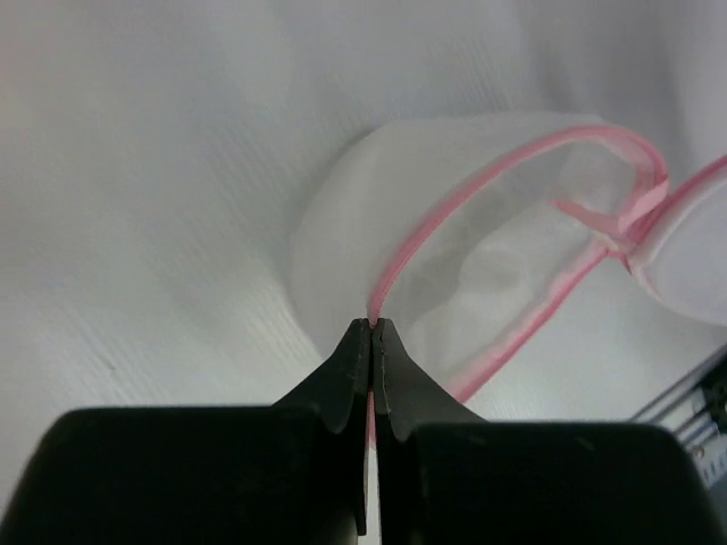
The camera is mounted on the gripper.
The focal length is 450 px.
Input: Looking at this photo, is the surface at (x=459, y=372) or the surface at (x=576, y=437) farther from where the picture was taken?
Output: The surface at (x=459, y=372).
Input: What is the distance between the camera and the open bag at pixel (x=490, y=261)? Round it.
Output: 30 cm.
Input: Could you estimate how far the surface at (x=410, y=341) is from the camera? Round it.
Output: 30 cm.
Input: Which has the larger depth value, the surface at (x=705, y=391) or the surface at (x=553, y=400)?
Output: The surface at (x=705, y=391).
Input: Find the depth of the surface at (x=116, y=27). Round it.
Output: 22 cm.
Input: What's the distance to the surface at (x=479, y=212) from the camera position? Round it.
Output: 29 cm.
